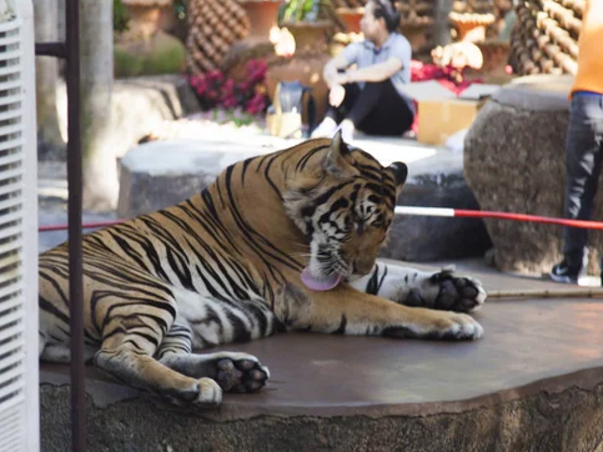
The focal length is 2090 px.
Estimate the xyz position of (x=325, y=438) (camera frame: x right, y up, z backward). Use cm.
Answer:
(6, -54, -527)

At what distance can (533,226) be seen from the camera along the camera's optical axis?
12.3m

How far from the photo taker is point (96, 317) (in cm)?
584

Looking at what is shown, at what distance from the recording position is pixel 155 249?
257 inches

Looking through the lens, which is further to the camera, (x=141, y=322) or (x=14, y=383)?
(x=141, y=322)

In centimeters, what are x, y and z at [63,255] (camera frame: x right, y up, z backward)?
(-73, -9, -641)

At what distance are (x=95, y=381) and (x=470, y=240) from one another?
25.4 ft

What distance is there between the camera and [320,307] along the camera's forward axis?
6.61 m

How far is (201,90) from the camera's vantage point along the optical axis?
22763 millimetres

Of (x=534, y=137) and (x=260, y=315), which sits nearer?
(x=260, y=315)

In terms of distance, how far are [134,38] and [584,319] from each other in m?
18.5

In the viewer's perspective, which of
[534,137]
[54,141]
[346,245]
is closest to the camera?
[346,245]

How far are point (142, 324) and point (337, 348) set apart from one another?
828mm

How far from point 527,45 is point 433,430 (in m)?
9.51

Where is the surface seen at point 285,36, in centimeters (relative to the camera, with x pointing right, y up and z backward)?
(-20, 230, -2539)

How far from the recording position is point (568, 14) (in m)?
13.5

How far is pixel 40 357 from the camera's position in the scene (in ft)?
19.6

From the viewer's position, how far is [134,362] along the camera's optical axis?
5.33 meters

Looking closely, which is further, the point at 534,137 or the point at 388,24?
the point at 388,24

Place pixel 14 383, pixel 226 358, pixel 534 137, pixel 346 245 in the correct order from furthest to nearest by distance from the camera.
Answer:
pixel 534 137, pixel 346 245, pixel 226 358, pixel 14 383

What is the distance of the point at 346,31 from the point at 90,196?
948cm

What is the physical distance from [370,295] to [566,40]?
7.40 metres

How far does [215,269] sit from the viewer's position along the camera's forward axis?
6.54 meters
